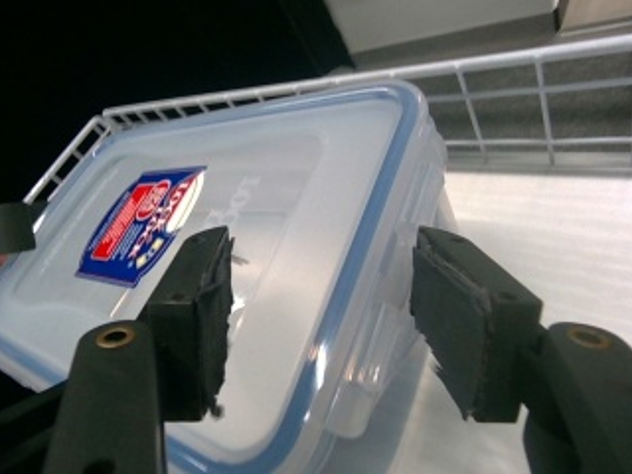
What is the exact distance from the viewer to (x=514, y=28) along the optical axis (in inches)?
55.75

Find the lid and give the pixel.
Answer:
[263, 216]

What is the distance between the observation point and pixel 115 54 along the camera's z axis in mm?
1110

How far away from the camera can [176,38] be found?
3.980ft

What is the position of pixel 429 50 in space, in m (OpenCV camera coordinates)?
(0.414, -0.687, 1.604)

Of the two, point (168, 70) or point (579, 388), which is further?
point (168, 70)

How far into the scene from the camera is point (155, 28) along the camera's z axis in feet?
3.809

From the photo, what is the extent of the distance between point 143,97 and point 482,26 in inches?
44.10

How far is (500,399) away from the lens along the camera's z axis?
0.076 meters

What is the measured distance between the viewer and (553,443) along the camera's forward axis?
2.52 inches

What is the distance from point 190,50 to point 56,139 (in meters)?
0.467

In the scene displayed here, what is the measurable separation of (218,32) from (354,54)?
26.95 inches

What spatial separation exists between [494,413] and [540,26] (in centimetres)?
161.2

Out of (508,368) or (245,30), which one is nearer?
(508,368)

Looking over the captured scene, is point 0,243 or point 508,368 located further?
point 0,243

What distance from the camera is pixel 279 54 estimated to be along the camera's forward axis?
48.10 inches

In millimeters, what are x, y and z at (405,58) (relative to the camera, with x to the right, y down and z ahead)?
(341, -685, 1667)

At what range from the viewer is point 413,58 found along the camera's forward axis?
1654 mm
